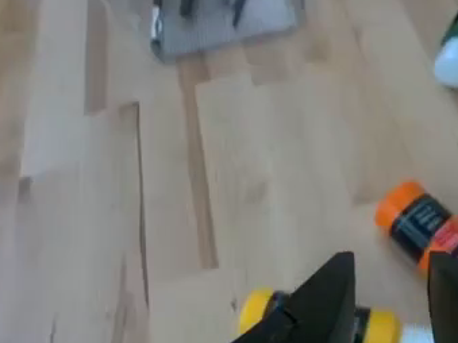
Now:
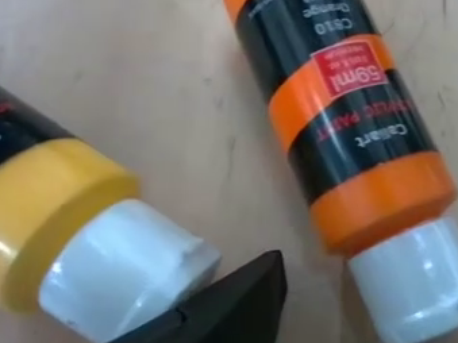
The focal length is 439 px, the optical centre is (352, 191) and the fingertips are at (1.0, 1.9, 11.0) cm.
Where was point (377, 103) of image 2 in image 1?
out of view
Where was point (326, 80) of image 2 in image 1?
[441, 247]
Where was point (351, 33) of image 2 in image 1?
[442, 222]
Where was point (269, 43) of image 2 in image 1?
[410, 240]
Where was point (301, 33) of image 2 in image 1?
[422, 232]
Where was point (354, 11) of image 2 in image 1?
[438, 211]
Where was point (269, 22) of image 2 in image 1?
[406, 231]
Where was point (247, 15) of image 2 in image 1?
[395, 230]
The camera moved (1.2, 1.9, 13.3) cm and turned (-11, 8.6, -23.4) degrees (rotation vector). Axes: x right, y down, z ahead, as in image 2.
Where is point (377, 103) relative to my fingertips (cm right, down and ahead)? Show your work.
Same point in image 1: out of view, so can't triangulate
Depth ~ 9.3 cm
Right of the camera = (x - centre x) * depth / focal length = (377 - 352) * 9.3 / 439 = 0.5 cm
Down from the camera = (y - centre y) * depth / focal length = (103 - 191) * 9.3 / 439 = -1.9 cm
From the fingertips = (right, down, depth) - fingertips = (0.5, -1.9, 9.3) - (1.0, 1.9, 11.0) = (-0.5, -3.8, -1.7) cm
Would the fingertips close on that exact spot? no
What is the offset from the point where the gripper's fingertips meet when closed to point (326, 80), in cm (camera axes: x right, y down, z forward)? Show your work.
Same point in image 1: (441, 247)
Lens distortion: small
Corrected for the turn = (441, 247) rotated by (11, -8.6, 23.4) degrees = (363, 181)
Disparity in y = 181 - 80 = 101 px
Pixels from centre = 181 - 191 = -10 px
Depth = (focal length * move down - pixels from centre * move ahead) / disparity = (439 * 1.9 - (-10) * 13.3) / 101 = (834.1 - (-133)) / 101 = 967.1 / 101 = 9.6 cm
Right of the camera = (x - centre x) * depth / focal length = (326 - 352) * 9.6 / 439 = -0.6 cm
Down from the camera = (y - centre y) * depth / focal length = (80 - 191) * 9.6 / 439 = -2.4 cm
From the fingertips = (right, down, depth) - fingertips = (-0.6, -2.4, 9.6) - (1.0, 1.9, 11.0) = (-1.6, -4.3, -1.4) cm
Would the fingertips close on that exact spot? no
